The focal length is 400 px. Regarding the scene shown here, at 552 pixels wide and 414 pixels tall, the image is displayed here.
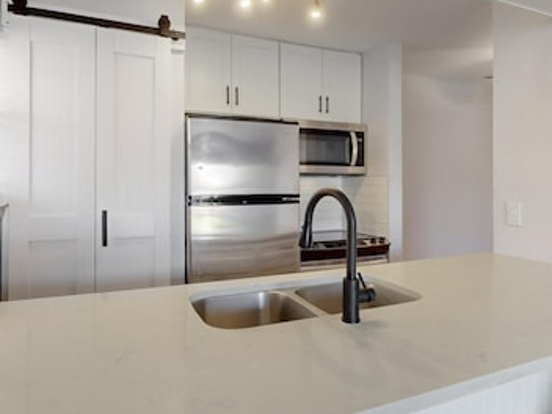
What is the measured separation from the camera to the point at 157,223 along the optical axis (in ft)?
7.95

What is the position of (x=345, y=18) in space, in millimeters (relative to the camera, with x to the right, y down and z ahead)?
(476, -1306, 2718)

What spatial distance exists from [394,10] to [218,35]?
4.03 feet

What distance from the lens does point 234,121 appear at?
2576 mm

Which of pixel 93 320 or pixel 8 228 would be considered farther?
pixel 8 228

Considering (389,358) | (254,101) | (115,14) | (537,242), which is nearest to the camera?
(389,358)

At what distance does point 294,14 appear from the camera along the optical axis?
264 cm

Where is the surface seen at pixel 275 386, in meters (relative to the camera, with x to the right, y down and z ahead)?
(0.00, 0.31, 0.70)

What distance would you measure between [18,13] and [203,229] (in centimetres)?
155

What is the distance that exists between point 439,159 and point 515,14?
8.21 feet

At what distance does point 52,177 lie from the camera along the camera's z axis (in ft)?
7.04

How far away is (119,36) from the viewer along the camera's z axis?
7.45ft

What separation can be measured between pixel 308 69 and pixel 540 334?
8.85ft

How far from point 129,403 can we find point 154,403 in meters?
0.04

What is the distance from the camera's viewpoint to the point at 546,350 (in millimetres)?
878

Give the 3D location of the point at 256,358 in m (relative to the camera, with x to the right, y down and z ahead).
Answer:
(-0.04, 0.30, 0.81)

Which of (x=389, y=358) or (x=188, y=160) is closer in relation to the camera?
(x=389, y=358)

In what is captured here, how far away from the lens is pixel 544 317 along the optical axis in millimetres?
1085

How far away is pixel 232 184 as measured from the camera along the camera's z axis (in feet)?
8.44

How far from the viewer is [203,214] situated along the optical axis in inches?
97.8

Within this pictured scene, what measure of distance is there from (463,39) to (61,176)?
3.08 m

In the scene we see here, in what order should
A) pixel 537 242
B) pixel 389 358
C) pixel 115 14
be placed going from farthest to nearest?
pixel 115 14 > pixel 537 242 > pixel 389 358
